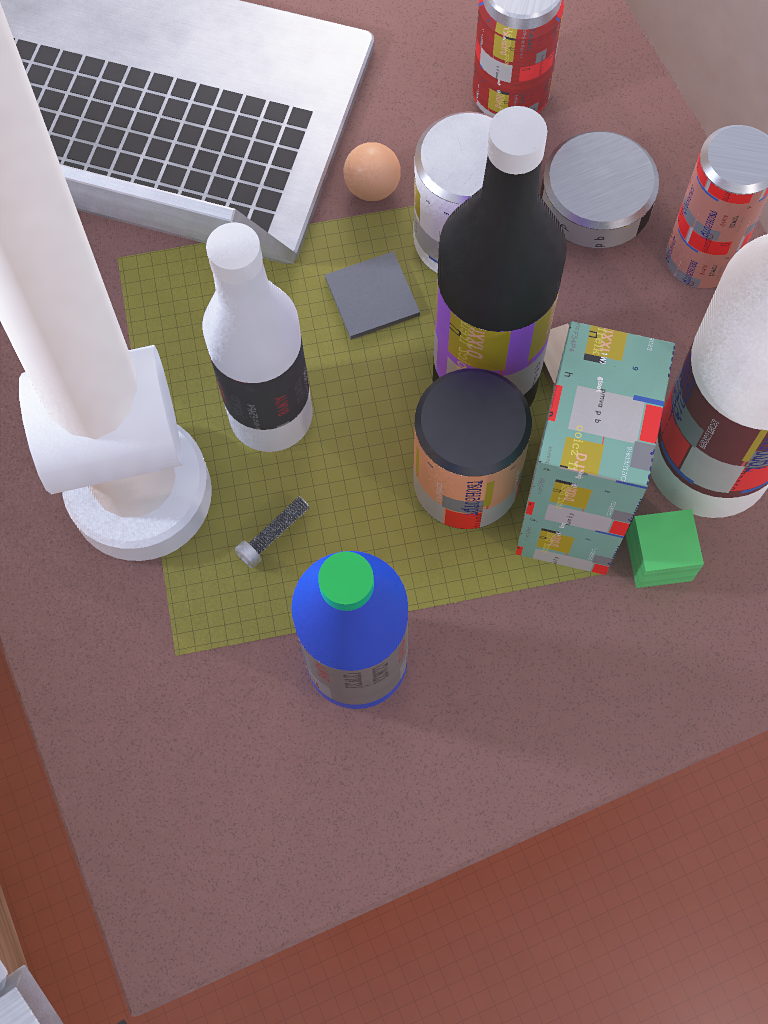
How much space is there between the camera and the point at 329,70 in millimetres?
1064

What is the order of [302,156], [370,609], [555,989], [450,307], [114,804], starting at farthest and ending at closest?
[555,989], [302,156], [114,804], [450,307], [370,609]

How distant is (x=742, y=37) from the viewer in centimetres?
134.1

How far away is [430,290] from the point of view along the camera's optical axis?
39.80 inches

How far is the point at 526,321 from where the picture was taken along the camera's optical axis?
0.826m

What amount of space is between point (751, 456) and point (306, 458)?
30.9cm

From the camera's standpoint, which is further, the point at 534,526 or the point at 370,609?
the point at 534,526

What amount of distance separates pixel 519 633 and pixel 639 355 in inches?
8.70

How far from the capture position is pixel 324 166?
40.72 inches

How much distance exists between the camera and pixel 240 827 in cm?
88.2

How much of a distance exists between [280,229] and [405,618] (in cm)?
36.5

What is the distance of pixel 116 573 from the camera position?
94.1 centimetres

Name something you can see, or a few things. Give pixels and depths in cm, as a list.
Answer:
- laptop (192, 109): 105.2 cm
- bottle (255, 345): 82.6 cm

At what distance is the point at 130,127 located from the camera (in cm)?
104.8

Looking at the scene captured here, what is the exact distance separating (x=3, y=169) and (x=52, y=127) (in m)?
0.476

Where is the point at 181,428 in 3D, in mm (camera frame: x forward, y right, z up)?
(942, -140, 58)

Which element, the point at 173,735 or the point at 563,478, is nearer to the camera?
the point at 563,478

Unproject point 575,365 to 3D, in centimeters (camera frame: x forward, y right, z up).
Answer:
(79.8, 11.2, 8.6)
